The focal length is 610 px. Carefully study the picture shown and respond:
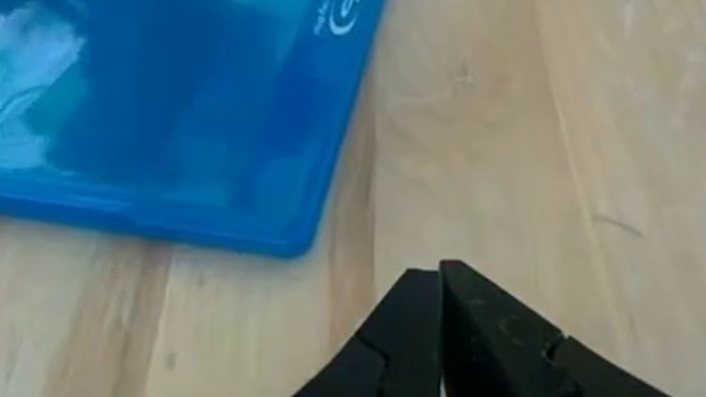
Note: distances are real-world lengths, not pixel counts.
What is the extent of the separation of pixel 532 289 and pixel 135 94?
11.3cm

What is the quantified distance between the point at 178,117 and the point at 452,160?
0.232 feet

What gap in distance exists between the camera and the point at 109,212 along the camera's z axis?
0.146 metres

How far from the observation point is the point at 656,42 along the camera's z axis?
0.162 metres

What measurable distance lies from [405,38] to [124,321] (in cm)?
10.5

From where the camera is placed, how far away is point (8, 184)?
0.155 meters

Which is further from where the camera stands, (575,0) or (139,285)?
(575,0)

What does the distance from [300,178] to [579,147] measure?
0.068 meters

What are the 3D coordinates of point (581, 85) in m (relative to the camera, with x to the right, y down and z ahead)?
(0.060, -0.030, 0.157)

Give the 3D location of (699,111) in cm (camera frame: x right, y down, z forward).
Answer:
(8.7, -2.2, 14.8)

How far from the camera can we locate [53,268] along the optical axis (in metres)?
0.147

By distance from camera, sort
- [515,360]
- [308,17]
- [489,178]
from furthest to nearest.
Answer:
[308,17] > [489,178] > [515,360]

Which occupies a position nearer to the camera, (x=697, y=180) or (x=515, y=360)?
(x=515, y=360)

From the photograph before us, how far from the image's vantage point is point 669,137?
0.474ft

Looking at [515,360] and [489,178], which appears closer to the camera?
[515,360]

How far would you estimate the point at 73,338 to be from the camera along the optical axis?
136 mm

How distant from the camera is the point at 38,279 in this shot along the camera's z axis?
0.146 meters

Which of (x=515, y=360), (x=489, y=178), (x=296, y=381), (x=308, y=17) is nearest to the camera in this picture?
(x=515, y=360)

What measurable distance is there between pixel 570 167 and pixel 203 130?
0.091 metres

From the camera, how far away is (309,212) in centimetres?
13.9

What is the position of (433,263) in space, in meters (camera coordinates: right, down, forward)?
(0.018, 0.014, 0.134)

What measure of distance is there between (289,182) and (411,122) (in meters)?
0.037

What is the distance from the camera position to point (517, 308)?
0.277 ft
